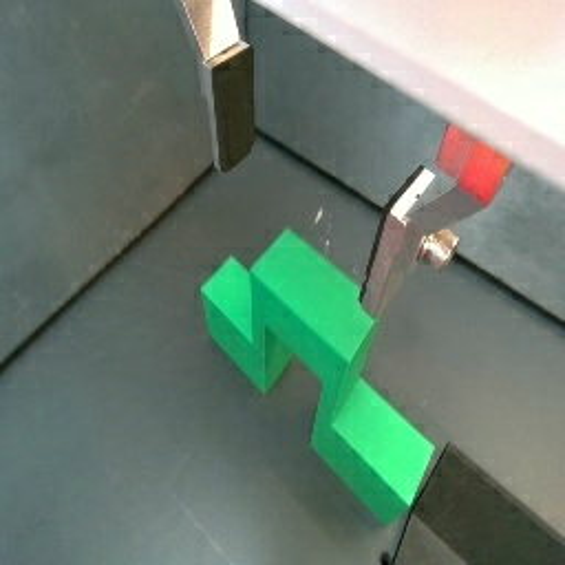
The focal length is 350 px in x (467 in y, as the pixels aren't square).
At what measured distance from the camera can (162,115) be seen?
1.080 ft

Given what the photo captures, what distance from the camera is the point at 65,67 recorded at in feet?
0.905

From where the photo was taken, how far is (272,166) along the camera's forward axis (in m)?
0.373

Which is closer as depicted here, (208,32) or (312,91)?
(208,32)

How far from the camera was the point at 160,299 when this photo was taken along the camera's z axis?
0.289 meters

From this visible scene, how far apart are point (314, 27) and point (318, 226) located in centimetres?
25.7

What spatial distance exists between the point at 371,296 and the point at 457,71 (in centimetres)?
8.0

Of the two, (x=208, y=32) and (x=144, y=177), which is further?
(x=144, y=177)

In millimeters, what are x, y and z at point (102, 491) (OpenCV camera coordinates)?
(-110, 99, 218)

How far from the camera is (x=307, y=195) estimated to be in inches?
13.87

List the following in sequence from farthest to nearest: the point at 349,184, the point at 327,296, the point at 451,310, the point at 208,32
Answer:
the point at 349,184 > the point at 451,310 > the point at 327,296 > the point at 208,32

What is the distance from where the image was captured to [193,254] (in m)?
0.312

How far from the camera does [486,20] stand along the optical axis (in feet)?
0.203

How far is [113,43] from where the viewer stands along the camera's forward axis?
0.983 feet

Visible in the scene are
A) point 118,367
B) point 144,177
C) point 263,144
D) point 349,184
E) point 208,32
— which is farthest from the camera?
point 263,144

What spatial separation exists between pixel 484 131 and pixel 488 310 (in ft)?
0.884

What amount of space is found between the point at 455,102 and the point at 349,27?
0.99 inches

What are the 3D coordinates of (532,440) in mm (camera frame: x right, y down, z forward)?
(180, 81, 239)

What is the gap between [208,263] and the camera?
1.010ft

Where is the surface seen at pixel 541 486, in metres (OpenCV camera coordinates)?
(0.175, 0.099, 0.225)

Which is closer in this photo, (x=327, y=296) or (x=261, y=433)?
(x=327, y=296)

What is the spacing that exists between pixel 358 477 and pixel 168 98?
29.8 centimetres

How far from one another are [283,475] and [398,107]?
0.834 ft
